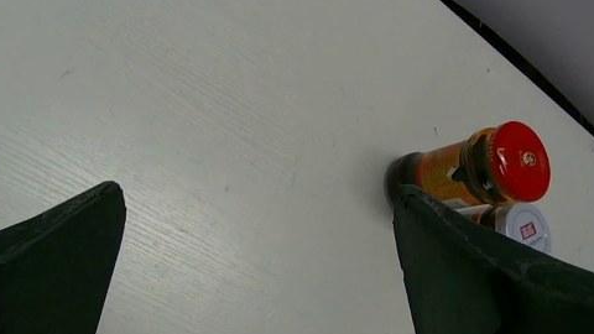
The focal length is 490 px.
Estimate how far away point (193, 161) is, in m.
0.399
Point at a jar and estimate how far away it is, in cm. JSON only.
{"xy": [499, 166], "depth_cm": 37.3}
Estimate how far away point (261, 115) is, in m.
0.439
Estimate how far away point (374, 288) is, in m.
0.448
